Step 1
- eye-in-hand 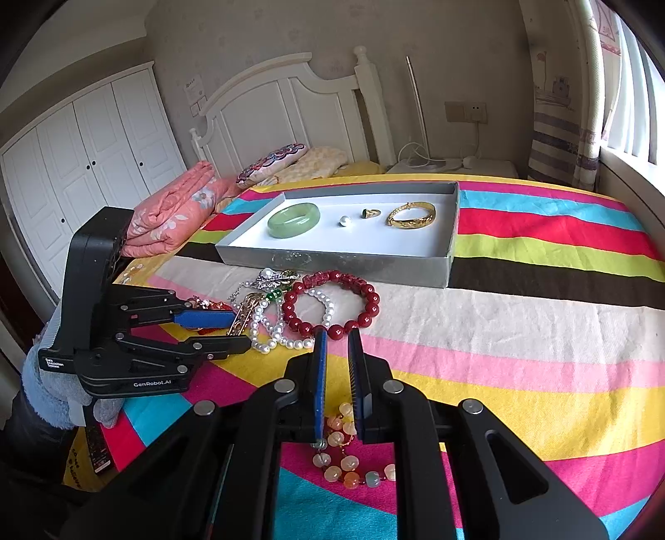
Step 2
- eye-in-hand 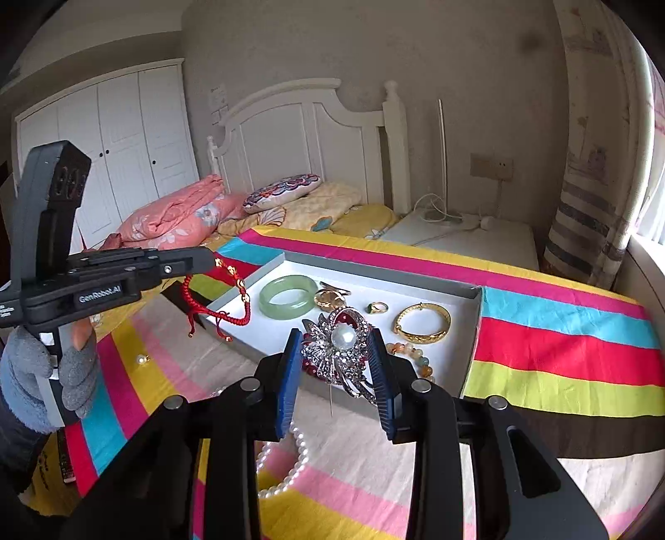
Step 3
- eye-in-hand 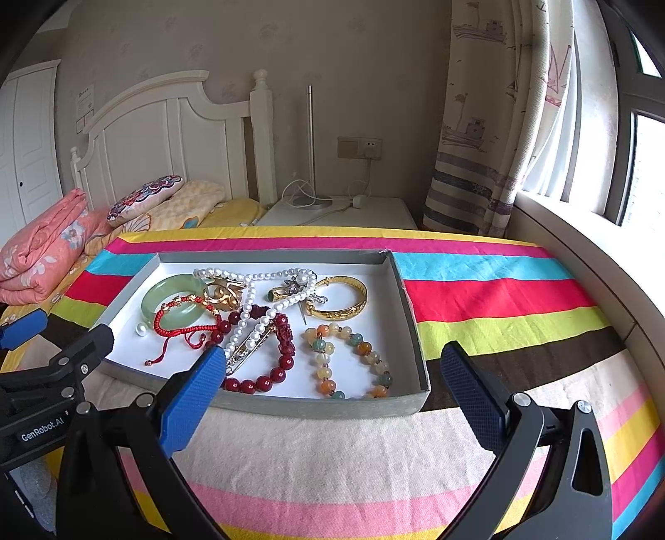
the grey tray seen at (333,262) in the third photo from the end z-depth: 0.24m.
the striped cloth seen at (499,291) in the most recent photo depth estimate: 0.26m.
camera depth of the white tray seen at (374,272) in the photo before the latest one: 0.32m.
